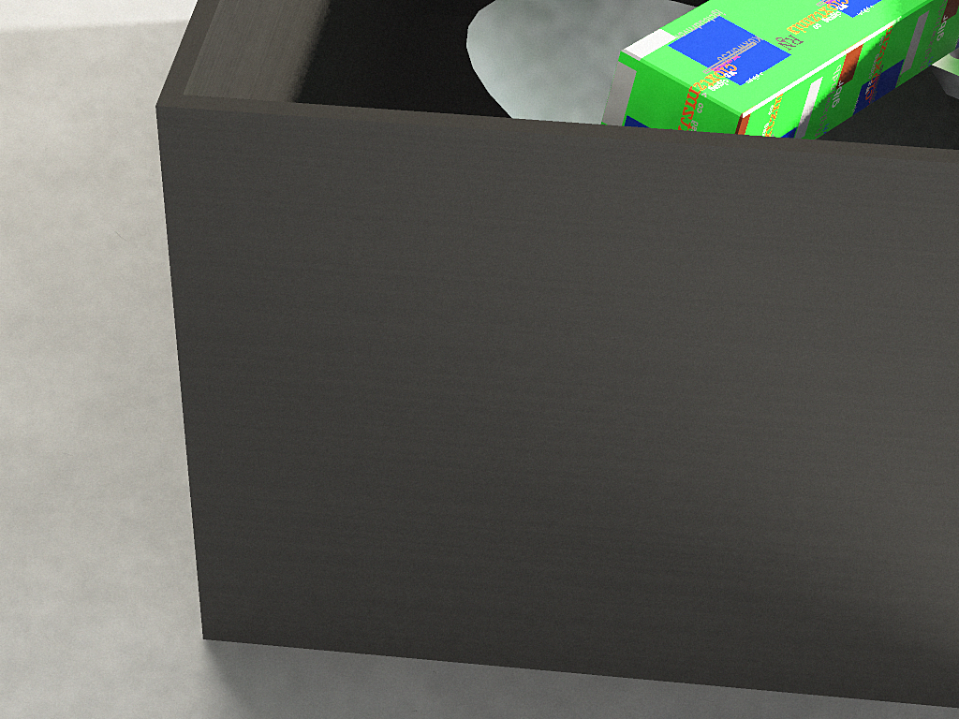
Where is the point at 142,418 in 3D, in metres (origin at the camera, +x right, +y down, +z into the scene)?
(-0.123, 0.022, 1.419)

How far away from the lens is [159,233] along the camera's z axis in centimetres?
151.0

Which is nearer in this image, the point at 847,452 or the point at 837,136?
the point at 847,452

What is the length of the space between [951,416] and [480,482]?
6.16 inches

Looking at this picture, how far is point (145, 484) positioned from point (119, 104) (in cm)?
24.5

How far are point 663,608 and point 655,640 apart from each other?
0.015 meters

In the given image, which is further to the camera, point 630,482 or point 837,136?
point 837,136

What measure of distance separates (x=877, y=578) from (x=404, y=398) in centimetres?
16.5

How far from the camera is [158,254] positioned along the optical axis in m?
1.499

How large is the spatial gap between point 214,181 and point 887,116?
0.998ft

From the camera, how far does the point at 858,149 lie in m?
1.161

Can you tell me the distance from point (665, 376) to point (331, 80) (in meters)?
0.270

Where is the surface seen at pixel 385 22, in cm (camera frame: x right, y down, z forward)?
(-3.8, -13.5, 154.7)

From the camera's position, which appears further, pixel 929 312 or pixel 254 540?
pixel 254 540

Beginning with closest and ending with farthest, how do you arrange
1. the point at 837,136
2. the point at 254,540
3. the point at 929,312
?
the point at 929,312 → the point at 254,540 → the point at 837,136

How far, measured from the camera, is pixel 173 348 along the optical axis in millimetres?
1452

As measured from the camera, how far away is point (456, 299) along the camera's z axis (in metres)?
1.215

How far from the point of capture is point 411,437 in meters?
1.253

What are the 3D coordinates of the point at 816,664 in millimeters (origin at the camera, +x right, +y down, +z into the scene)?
(112, 101, 1285)

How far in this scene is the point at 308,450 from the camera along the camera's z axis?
1.263m

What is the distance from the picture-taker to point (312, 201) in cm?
120.1

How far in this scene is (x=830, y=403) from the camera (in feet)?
3.993

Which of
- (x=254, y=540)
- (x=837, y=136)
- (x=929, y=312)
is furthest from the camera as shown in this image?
(x=837, y=136)
